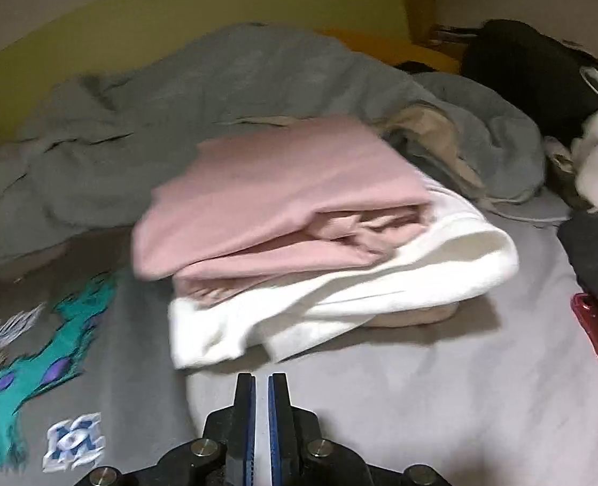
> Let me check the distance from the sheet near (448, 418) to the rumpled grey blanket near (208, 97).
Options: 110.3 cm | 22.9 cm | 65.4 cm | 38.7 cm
65.4 cm
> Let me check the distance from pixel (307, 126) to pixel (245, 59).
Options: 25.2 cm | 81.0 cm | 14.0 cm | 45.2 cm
45.2 cm
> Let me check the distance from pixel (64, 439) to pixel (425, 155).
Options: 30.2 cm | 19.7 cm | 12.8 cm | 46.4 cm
46.4 cm
